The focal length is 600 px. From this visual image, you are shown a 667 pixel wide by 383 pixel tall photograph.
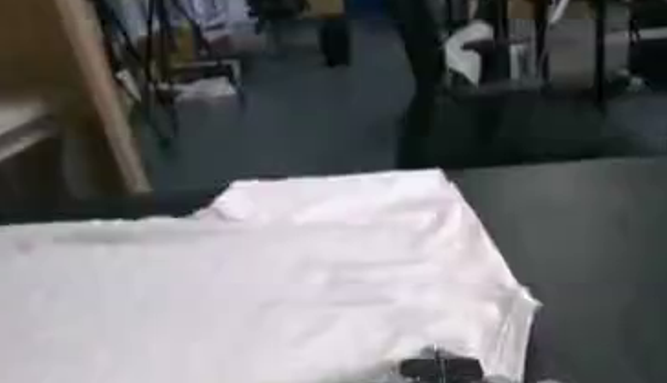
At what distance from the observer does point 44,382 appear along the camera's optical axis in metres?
0.341

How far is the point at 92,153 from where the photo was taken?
4.331 feet

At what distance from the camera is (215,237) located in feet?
1.592

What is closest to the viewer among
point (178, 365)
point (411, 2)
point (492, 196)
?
point (178, 365)

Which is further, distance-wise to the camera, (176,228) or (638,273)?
(176,228)

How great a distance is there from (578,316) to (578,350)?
1.25 inches

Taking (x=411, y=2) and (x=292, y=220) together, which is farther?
(x=411, y=2)

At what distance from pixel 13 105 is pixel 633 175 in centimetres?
114.5

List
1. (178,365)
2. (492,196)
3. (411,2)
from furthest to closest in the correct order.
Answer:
(411,2) > (492,196) > (178,365)

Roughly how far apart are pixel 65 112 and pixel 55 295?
2.915 feet

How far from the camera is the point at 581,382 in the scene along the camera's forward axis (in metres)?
0.269

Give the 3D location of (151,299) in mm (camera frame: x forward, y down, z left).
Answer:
(406, 71, 118)

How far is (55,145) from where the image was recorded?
1.249m

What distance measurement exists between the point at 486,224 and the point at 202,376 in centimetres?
22.6

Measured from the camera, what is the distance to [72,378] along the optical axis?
340mm

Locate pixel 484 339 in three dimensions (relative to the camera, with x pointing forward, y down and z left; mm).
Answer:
(307, 79, -80)

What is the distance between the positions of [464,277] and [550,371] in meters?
0.098

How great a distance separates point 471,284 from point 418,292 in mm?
33

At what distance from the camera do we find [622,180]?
0.460 metres

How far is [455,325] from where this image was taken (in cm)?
32.2

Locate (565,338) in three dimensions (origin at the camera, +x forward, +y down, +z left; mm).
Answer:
(300, 77, -123)

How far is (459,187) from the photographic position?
1.633ft

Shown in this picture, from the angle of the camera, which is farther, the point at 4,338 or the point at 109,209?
the point at 109,209
